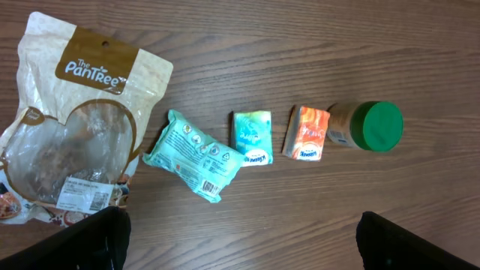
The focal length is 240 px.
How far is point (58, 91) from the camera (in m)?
0.258
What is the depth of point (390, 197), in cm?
43.5
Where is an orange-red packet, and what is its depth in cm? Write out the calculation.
Location: (309, 119)
Edges: (300, 159), (311, 108)
Size in pixels = sqrt((311 - 300)^2 + (159 - 108)^2) = 52 px
Actual size: about 7.4 cm
Distance from the camera = focal length * actual size / size in pixels = 240 * 7.4 / 52 = 34.2 cm
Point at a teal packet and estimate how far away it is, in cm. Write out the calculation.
Location: (189, 153)
Edges: (160, 136), (232, 179)
Size in pixels = sqrt((232 - 160)^2 + (179 - 136)^2) = 84 px
Actual size: about 10.9 cm
Distance from the camera = focal length * actual size / size in pixels = 240 * 10.9 / 84 = 31.1 cm
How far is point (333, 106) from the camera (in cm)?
37.9
